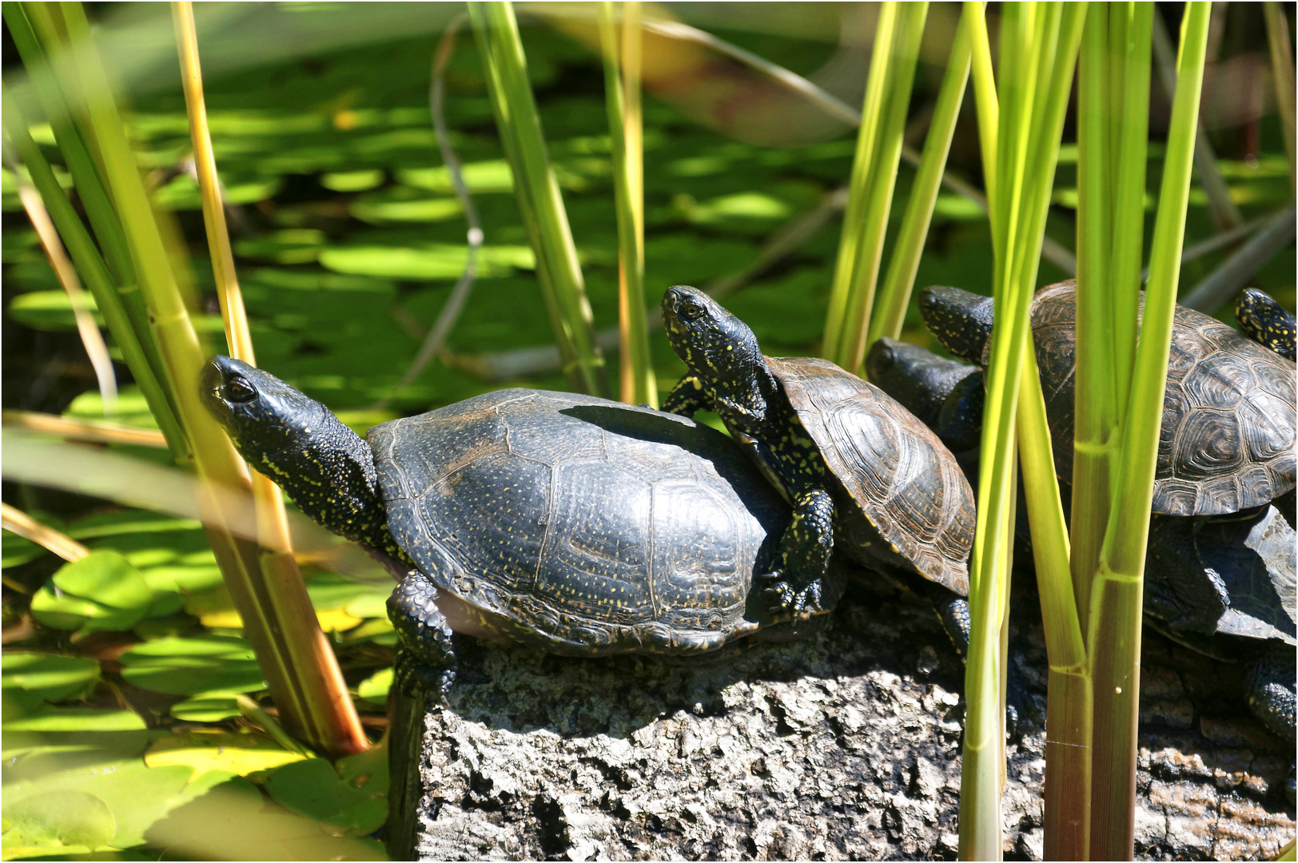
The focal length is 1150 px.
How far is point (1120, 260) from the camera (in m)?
0.214
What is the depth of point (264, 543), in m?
0.302
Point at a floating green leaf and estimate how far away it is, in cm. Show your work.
Position in the image: (426, 260)
Endpoints: (322, 260), (535, 260)
Span in pixels = 535 - 322 = 213 px
Real span ≈ 10.0 cm
Depth = focal length * real span / span in pixels = 1150 * 10.0 / 213 = 54.0 cm
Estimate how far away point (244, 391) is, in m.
0.283
